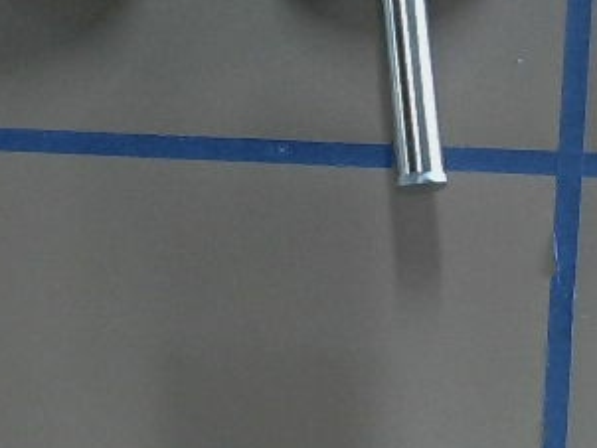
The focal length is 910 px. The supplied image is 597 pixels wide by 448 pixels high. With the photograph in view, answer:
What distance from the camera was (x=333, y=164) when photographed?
0.381 meters

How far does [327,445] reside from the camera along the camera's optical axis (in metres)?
0.373

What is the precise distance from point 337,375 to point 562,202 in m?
0.116

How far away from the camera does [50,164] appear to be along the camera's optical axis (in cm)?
39.9

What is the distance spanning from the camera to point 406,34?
1.081 ft

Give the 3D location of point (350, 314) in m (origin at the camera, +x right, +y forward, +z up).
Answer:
(0.022, 0.375, -0.038)

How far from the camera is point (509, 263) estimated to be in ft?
1.202

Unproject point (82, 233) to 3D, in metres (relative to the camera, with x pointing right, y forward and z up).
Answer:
(-0.091, 0.395, -0.004)

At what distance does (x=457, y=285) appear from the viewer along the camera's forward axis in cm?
36.9

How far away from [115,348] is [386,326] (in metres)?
0.115

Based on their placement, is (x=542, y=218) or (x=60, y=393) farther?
(x=60, y=393)

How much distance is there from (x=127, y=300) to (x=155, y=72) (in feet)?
0.320

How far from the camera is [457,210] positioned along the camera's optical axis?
0.371 meters

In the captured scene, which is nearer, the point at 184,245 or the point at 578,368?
the point at 578,368

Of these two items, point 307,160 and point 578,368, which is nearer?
point 578,368

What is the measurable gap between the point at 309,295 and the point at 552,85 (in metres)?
0.131

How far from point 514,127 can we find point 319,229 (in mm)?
91

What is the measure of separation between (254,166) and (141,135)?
0.050 meters

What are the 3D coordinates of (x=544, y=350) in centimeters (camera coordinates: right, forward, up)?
(9.9, 36.2, -5.1)

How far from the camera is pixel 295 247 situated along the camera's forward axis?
14.98 inches

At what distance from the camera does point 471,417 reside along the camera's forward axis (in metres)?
0.364
